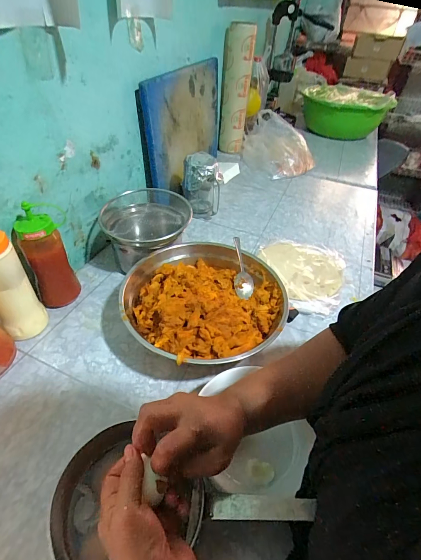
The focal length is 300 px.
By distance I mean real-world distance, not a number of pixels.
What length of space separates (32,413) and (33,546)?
6.22 inches

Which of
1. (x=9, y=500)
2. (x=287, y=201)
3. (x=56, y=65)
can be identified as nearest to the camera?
(x=9, y=500)

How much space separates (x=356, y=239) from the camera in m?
0.84

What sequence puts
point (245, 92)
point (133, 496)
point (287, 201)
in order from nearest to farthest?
point (133, 496)
point (287, 201)
point (245, 92)

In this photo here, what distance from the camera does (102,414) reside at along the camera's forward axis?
1.457ft

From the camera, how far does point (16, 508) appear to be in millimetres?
358

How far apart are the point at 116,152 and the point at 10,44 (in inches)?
11.34

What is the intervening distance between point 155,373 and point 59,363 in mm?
163

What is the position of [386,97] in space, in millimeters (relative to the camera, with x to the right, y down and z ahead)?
(745, -775, 1274)

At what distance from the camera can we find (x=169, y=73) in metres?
0.75

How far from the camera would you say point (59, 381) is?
1.572 feet

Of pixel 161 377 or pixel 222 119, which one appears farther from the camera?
pixel 222 119

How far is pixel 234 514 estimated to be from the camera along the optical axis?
0.989 ft

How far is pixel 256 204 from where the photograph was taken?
0.94 metres

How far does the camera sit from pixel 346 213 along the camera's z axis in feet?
3.06

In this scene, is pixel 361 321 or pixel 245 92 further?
pixel 245 92

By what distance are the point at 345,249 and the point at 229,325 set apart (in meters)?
0.47

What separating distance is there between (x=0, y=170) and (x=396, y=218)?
2.24 metres

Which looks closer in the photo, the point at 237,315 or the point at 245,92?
the point at 237,315

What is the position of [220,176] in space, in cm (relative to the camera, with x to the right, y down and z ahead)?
(2.8, -28.8, 83.3)

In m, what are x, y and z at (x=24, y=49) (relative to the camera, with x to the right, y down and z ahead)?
(-0.261, -0.325, 0.418)

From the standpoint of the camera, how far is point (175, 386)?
1.600 ft

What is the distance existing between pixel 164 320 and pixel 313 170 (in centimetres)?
94.7
